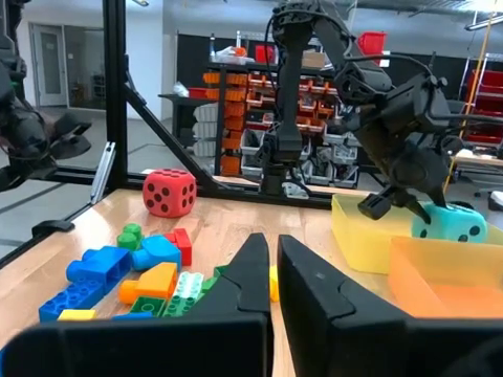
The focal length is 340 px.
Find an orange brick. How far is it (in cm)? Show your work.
Location: (155, 283)
Opposite edges: (120, 285), (176, 279)
Span in the image = √((176 − 120)² + (285 − 279)²) = 56 px
Physical span ≈ 6.3 cm
Depth = focal length × physical span / span in the image = 340 × 6.3 / 56 = 38.2 cm
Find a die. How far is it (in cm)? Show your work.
Location: (170, 184)
Opposite edges: (143, 193), (196, 193)
Span in the image = 196 − 143 = 53 px
Physical span ≈ 10.2 cm
Depth = focal length × physical span / span in the image = 340 × 10.2 / 53 = 65.4 cm
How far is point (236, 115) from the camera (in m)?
2.644
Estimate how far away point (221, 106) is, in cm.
261.5
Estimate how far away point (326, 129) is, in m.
2.306
